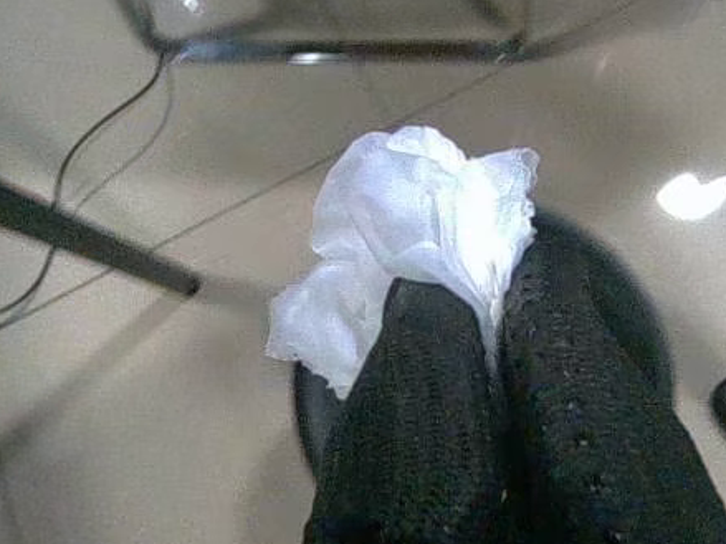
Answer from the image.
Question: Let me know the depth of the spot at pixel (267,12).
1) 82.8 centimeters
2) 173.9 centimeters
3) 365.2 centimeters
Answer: 1

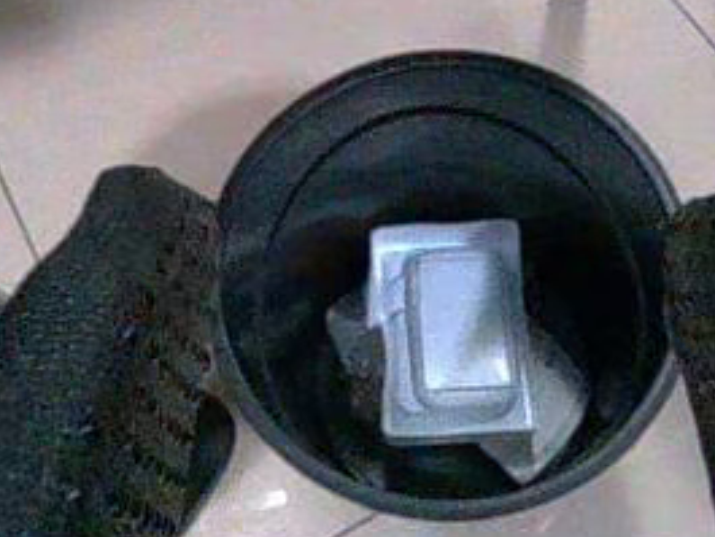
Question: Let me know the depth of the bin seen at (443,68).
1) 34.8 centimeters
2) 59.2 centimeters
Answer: 2

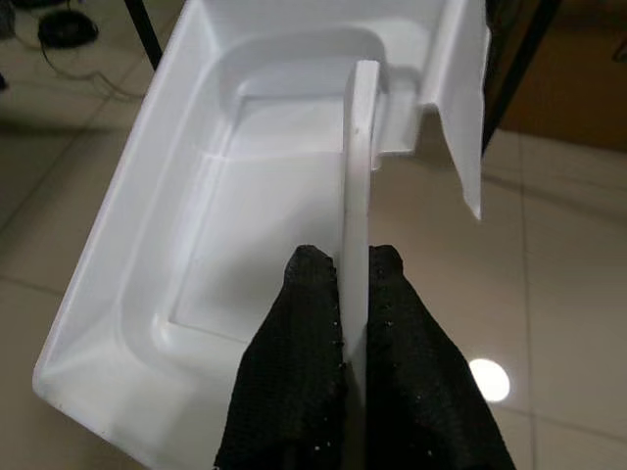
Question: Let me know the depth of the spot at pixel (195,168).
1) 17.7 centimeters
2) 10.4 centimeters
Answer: 1

